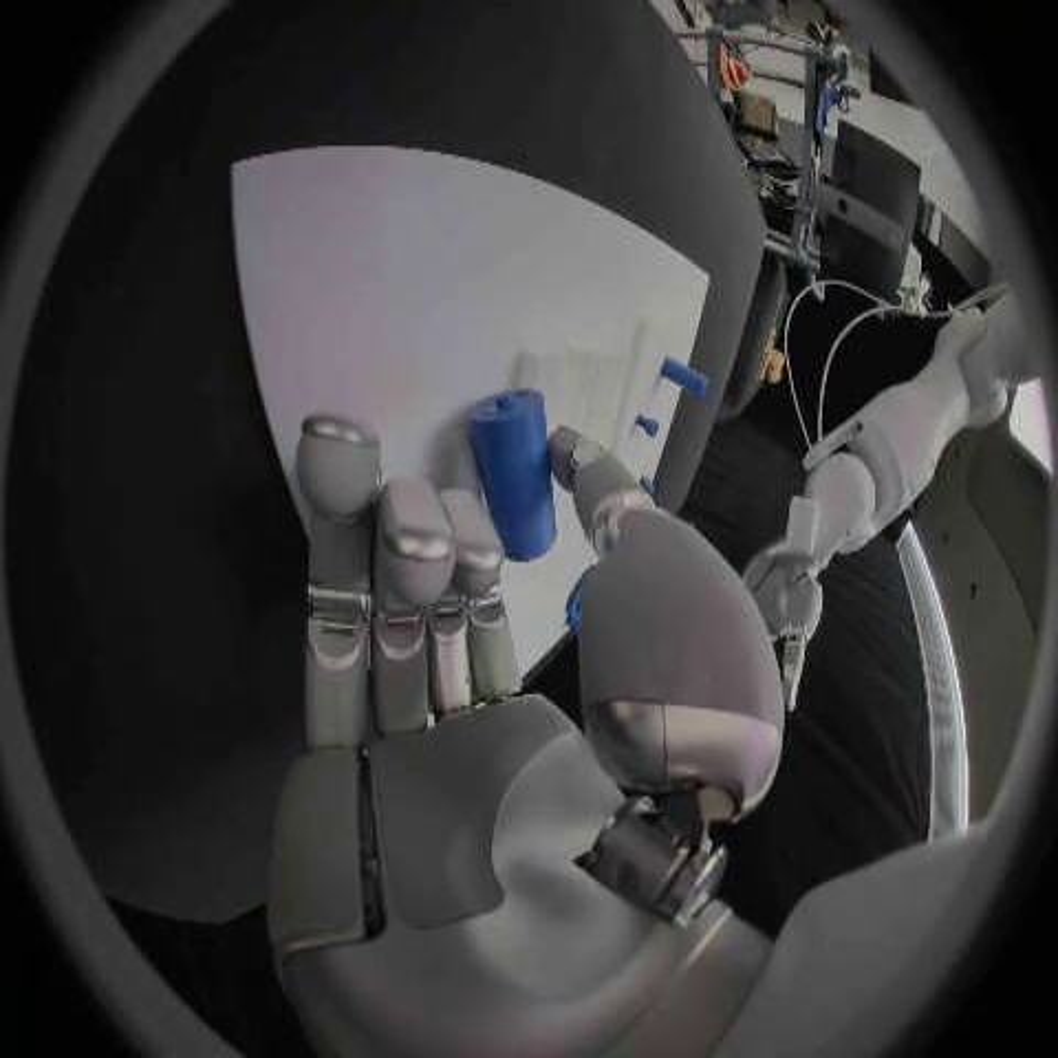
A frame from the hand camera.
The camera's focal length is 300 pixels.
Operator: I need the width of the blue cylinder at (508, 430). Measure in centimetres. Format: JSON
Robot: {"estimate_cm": 3.3}
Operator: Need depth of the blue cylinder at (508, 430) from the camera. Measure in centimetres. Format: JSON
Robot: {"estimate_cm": 12.8}
